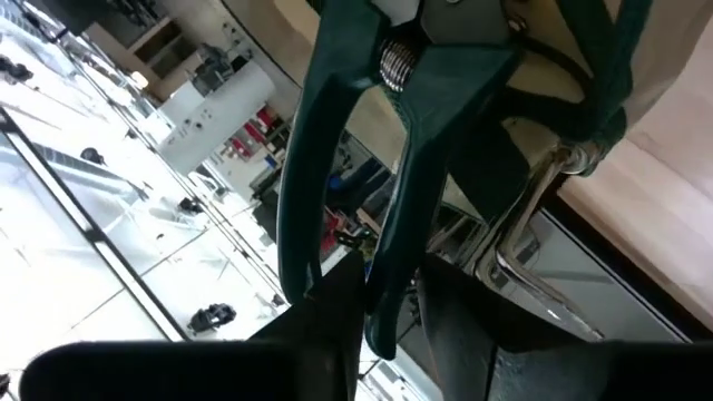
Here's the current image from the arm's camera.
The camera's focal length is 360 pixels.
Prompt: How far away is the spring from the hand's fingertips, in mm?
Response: 59

